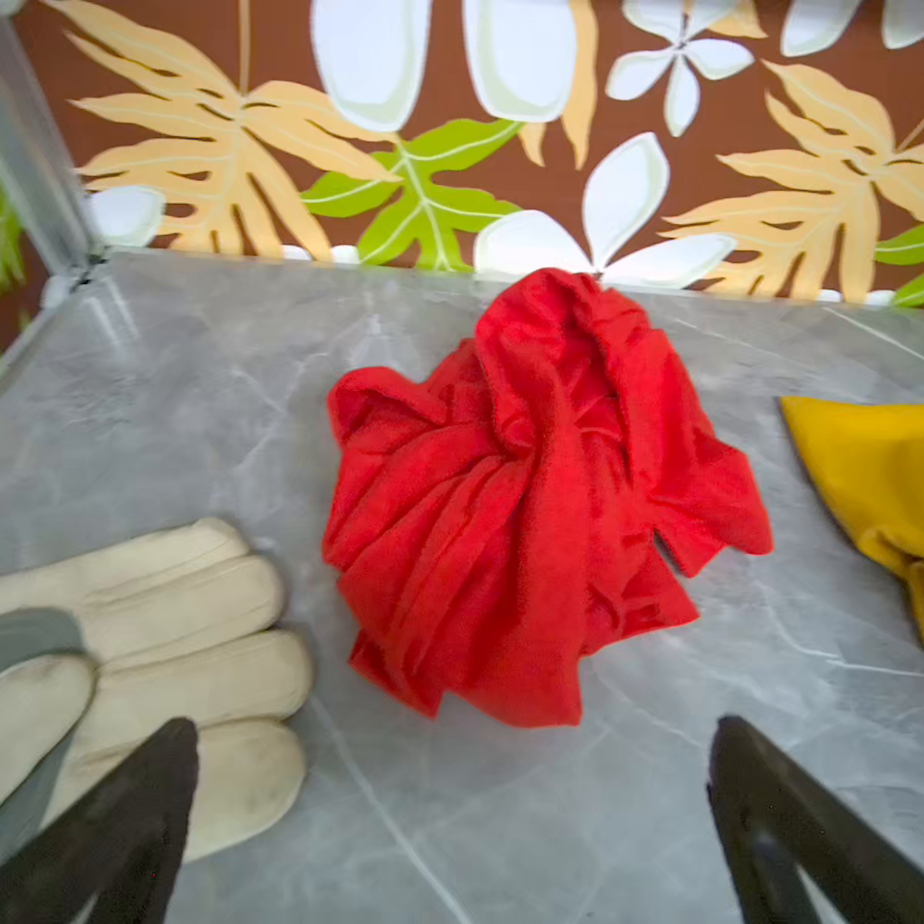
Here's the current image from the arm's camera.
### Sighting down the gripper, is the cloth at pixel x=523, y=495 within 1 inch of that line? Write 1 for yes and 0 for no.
0

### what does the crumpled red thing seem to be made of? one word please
fabric

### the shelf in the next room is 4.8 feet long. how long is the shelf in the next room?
it's 4.8 feet long.

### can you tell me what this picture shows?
a bunched-up red cloth sits between a cream glove and a mustard-yellow item, with a leafy, floral patterned panel behind and dark gripper fingers at the bottom.

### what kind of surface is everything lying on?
it's all on a grey surface with a marble-like pattern.

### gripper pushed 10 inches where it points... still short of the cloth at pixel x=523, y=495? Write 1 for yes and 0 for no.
0

